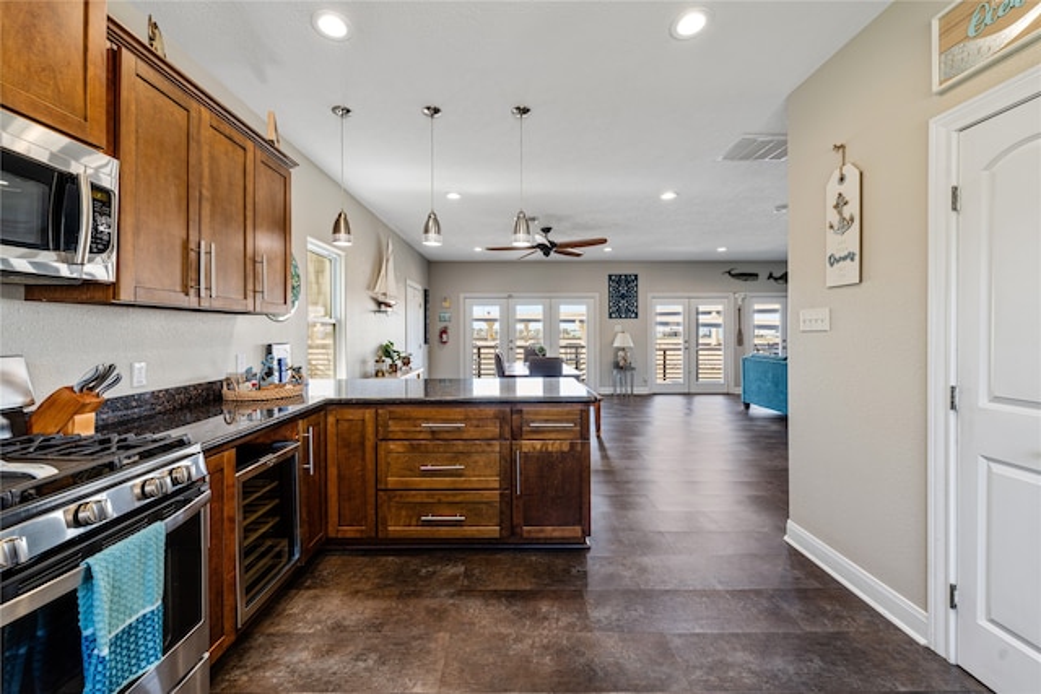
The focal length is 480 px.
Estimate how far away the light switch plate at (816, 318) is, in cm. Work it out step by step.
Edges: (798, 320), (830, 320)
True size ~ 16.7 cm
Size in the image = 830 - 798 = 32 px
Distance = focal length * true size / size in the image = 480 * 16.7 / 32 = 250.5 cm
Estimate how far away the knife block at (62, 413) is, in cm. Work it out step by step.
Edges: (31, 434), (89, 390)
True size ~ 23.8 cm
Size in the image = sqrt((89 - 31)**2 + (434 - 390)**2) = 73 px
Distance = focal length * true size / size in the image = 480 * 23.8 / 73 = 156.5 cm
